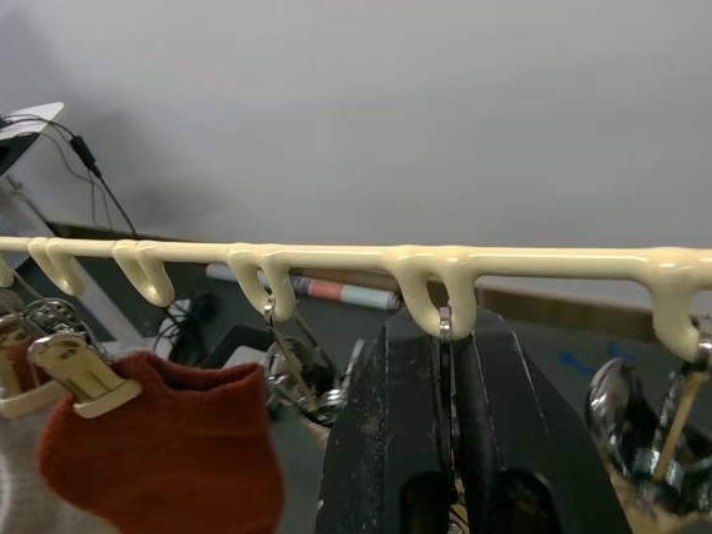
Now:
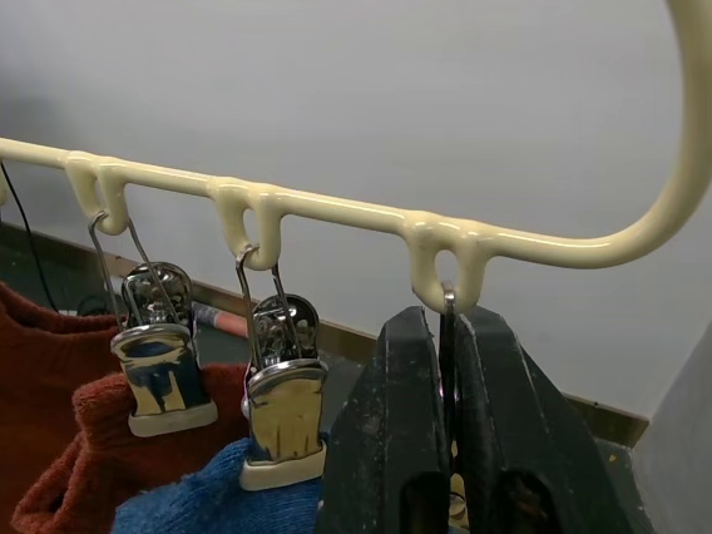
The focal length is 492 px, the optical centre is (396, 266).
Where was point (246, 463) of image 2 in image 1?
hidden
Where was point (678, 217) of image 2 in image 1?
moved
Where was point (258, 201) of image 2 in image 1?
moved
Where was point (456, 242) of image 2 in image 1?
moved
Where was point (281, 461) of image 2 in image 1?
hidden
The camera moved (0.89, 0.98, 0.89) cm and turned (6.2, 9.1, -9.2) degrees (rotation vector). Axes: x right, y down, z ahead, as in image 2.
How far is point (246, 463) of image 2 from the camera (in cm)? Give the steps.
In image 1: hidden, so can't triangulate
Depth ≈ 10.7 cm
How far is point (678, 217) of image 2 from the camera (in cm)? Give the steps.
In image 1: it moved, so can't triangulate
Depth ≈ 7.6 cm
